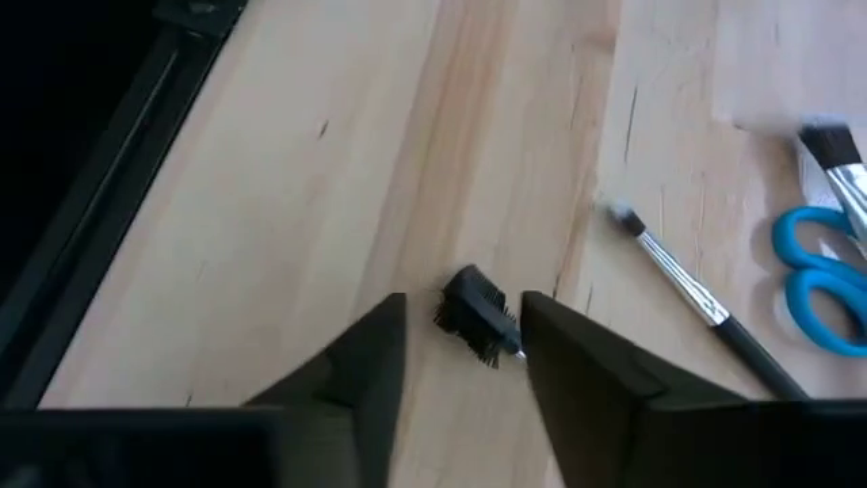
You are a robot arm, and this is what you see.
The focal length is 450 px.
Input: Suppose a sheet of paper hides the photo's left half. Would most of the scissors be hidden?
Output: No
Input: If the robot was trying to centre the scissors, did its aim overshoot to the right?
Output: No
